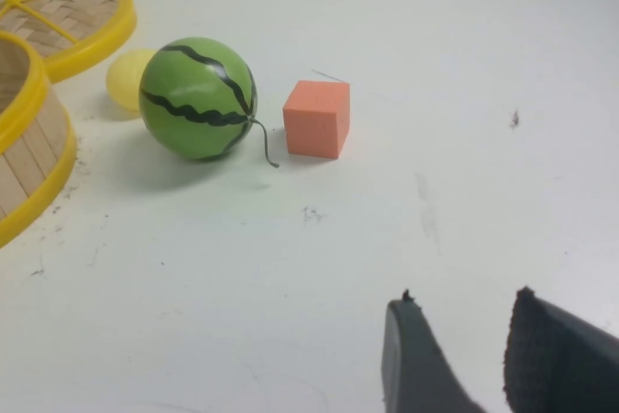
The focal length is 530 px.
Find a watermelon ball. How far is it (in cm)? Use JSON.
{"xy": [197, 90], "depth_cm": 31.7}
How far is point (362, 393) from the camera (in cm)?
23.0
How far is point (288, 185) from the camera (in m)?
0.34
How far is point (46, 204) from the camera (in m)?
0.35
